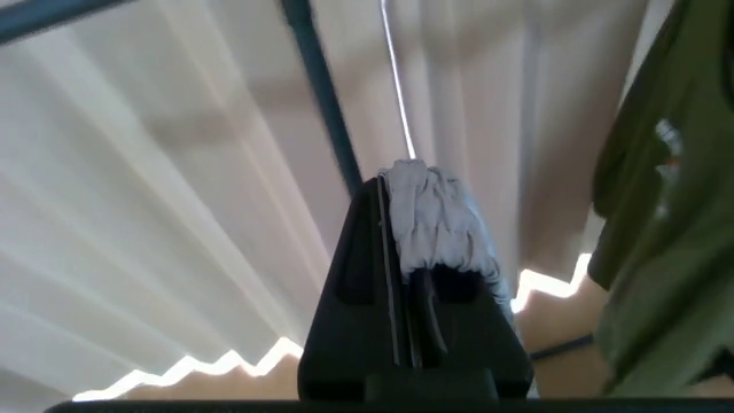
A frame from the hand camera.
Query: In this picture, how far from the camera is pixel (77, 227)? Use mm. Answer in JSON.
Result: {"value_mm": 638}
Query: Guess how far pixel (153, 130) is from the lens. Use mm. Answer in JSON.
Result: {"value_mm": 526}
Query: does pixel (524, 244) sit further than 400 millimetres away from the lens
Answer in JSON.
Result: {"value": true}
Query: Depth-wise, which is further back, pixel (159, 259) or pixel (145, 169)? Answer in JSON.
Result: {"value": "pixel (159, 259)"}
